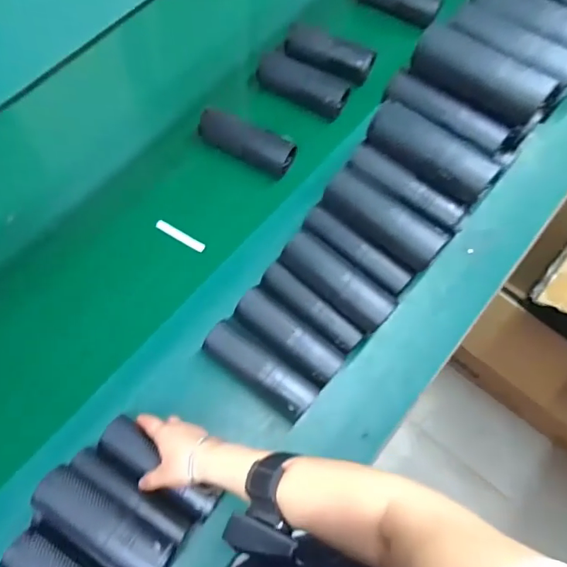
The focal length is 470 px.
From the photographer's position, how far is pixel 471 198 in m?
0.589

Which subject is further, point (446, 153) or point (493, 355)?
point (493, 355)

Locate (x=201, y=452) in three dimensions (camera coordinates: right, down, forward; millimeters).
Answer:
(-87, 179, 473)

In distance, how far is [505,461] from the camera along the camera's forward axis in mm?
1415

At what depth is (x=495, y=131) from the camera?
1.945ft

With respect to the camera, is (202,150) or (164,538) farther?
(202,150)

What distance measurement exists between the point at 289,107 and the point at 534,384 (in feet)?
2.745

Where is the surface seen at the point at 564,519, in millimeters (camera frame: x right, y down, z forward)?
(761, 647, 1291)

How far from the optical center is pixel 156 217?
76.3cm

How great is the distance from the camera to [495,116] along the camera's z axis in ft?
1.948

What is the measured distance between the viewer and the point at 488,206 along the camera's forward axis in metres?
0.803

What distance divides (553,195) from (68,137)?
0.920 m

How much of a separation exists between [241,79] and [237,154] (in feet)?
0.633

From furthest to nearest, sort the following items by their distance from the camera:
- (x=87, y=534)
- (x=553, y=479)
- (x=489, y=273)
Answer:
(x=553, y=479)
(x=489, y=273)
(x=87, y=534)

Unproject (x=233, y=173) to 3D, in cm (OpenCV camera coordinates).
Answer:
(-9.1, -19.2, 83.7)

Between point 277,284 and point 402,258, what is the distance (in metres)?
0.167

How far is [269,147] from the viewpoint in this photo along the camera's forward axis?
76.6cm

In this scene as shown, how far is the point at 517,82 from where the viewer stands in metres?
0.573

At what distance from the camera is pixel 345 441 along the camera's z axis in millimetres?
634

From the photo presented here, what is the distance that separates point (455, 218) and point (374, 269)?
0.377ft

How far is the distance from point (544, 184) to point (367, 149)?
374mm

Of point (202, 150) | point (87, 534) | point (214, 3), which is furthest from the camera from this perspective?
point (214, 3)
